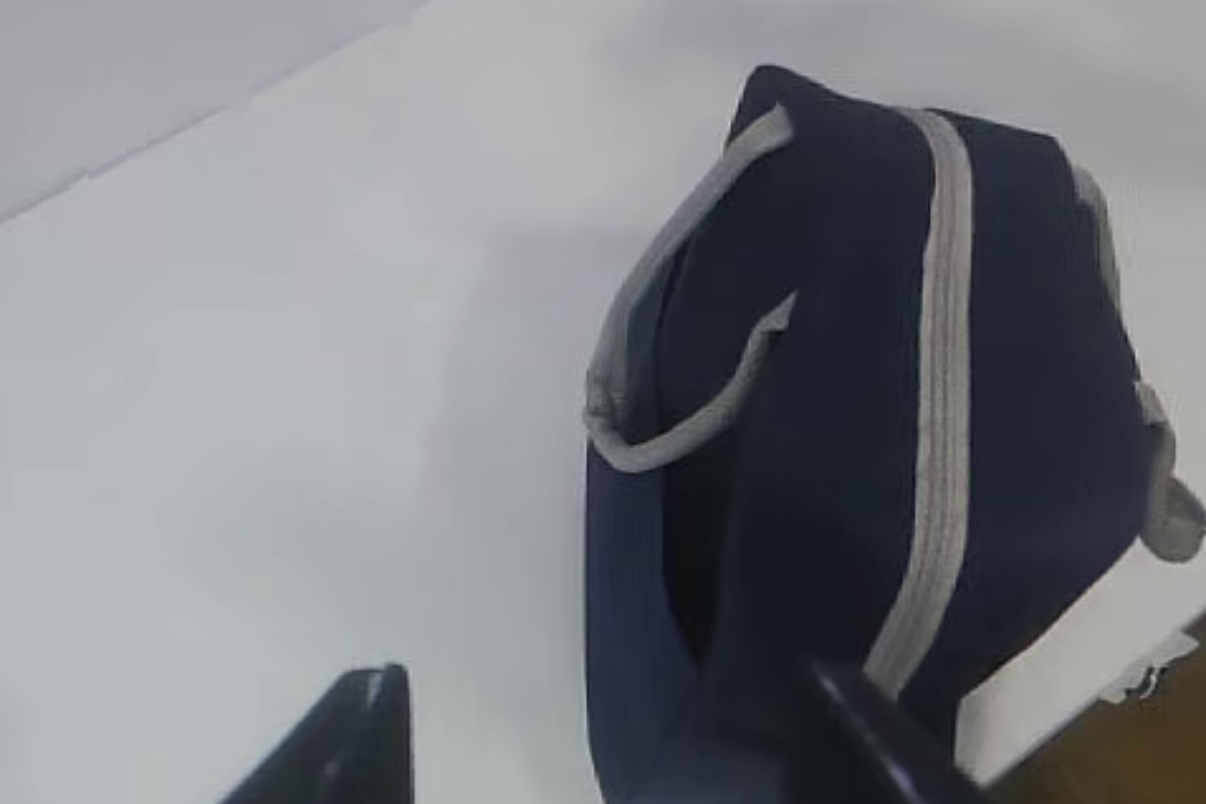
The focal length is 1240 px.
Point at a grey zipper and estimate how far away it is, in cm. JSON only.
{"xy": [908, 633], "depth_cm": 35.5}
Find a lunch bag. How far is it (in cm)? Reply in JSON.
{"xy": [881, 431], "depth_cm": 35.2}
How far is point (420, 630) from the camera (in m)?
0.546
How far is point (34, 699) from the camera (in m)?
0.544
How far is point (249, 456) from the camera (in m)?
0.603
